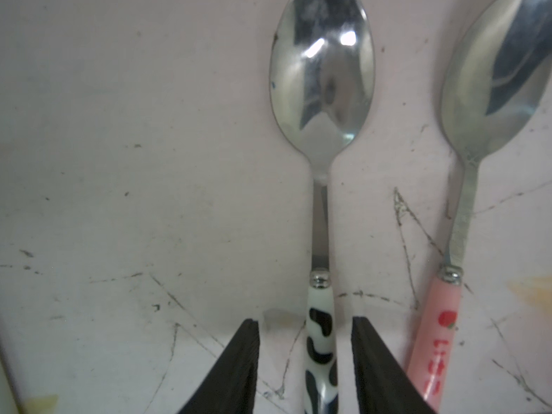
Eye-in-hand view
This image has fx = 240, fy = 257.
The gripper-frame vertical offset from the gripper line to the cow-patterned spoon at pixel <321, 91> comes out to 8.2 centimeters up.
In the left-right direction, the cow-patterned spoon at pixel <321, 91> is displaced from the claw by 0.5 centimeters right.
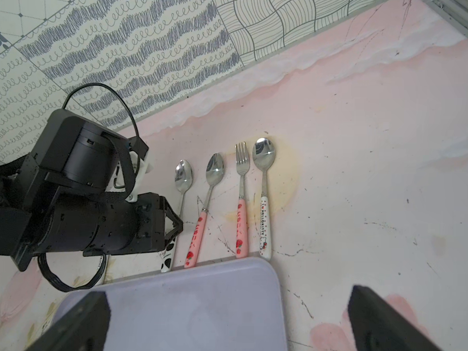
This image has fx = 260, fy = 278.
In the left-right direction, the pink-handled spoon at pixel <214, 174> is displaced from the claw by 2.2 centimeters left.
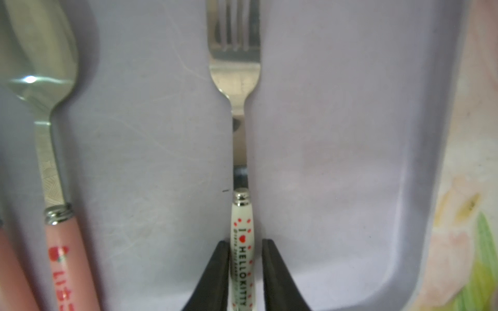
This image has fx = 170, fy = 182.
In the left-right direction, the tray at pixel <336, 135> is displaced from the claw by 4.7 centimeters right.
